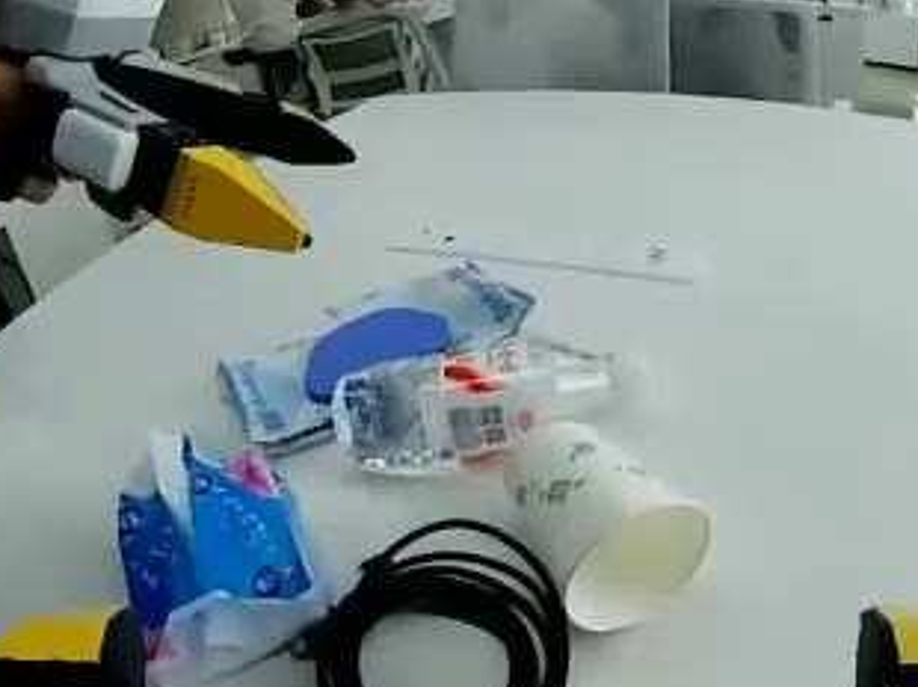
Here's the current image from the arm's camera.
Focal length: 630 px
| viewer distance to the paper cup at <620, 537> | 237 millimeters |
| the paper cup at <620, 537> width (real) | 61 millimeters |
